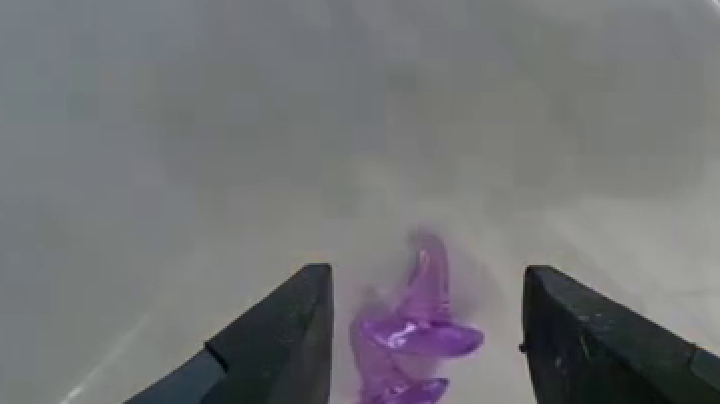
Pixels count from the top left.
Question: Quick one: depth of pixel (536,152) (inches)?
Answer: 4.7 in.

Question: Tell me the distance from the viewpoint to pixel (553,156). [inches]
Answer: 4.7 in.

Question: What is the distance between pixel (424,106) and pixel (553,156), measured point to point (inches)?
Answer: 1.0 in.

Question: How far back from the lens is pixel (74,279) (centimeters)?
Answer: 13.8 cm.

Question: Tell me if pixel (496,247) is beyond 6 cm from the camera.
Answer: Yep.

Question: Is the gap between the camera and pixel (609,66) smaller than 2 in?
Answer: Nope.

